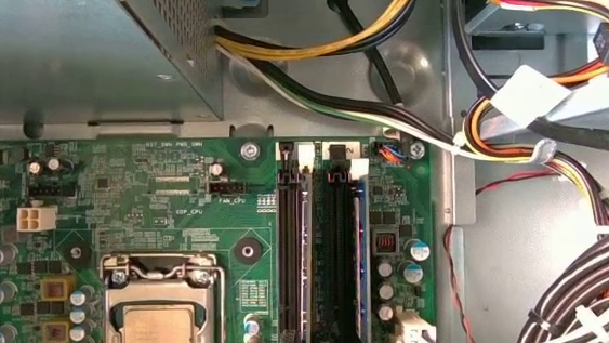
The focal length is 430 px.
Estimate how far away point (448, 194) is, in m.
0.197
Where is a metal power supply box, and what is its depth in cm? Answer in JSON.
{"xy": [66, 11], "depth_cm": 7.6}
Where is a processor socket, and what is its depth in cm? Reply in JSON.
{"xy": [158, 342], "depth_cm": 18.1}
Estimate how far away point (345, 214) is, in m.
0.176
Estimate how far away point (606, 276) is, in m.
0.132
